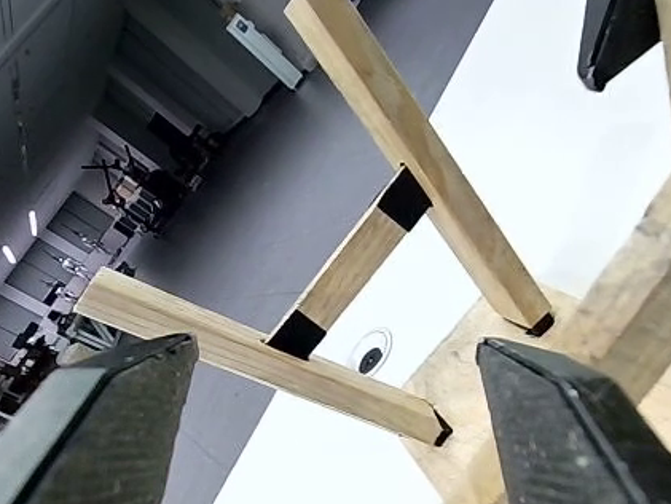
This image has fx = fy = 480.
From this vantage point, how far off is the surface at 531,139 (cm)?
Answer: 46.8 cm
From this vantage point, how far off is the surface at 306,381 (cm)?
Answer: 25.9 cm
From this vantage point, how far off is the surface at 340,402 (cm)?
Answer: 26.8 cm
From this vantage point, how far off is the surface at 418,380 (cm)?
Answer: 35.0 cm
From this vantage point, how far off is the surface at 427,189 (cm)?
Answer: 24.1 cm
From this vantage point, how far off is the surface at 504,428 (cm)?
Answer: 8.5 cm
